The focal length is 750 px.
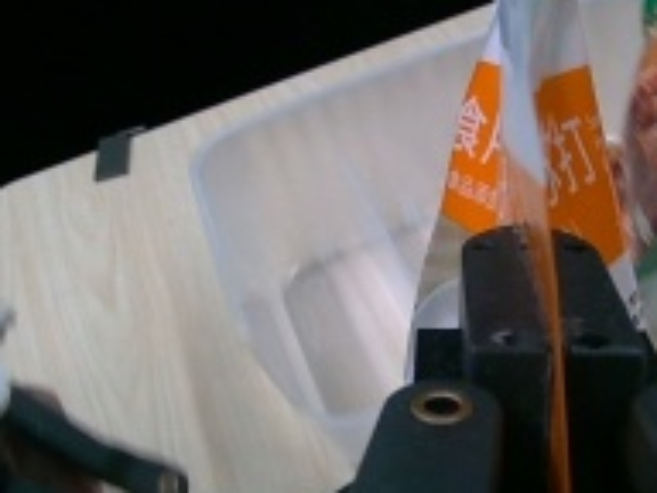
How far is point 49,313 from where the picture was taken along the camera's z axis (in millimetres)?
427

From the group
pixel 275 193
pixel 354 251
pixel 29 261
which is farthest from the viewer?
pixel 29 261

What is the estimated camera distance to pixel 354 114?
357 mm

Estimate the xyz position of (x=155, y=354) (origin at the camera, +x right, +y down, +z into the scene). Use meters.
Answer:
(-0.084, 0.053, 0.388)

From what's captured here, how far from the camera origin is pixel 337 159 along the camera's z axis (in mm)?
369

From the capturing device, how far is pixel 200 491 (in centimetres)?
32.9

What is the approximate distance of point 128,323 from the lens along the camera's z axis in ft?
1.337

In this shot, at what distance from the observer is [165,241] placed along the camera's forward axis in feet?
1.461

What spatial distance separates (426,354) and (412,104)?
285mm

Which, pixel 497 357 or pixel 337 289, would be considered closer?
pixel 497 357

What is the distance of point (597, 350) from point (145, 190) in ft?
1.425

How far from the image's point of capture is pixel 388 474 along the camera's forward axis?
0.062 m

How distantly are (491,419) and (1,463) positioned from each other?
162 millimetres

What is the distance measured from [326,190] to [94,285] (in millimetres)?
147

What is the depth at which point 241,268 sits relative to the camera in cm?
32.4

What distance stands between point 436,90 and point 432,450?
0.314 m

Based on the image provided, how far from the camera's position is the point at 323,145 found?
0.362 metres

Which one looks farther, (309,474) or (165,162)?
(165,162)

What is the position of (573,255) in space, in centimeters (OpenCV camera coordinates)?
(3.2, 0.1, 9.5)

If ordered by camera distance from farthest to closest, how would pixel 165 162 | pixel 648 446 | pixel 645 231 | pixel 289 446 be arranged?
pixel 165 162 > pixel 289 446 > pixel 645 231 > pixel 648 446

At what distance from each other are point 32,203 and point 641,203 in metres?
0.372

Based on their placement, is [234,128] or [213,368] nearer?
[234,128]

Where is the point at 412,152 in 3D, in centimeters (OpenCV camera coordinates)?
(4.3, -4.8, 37.8)
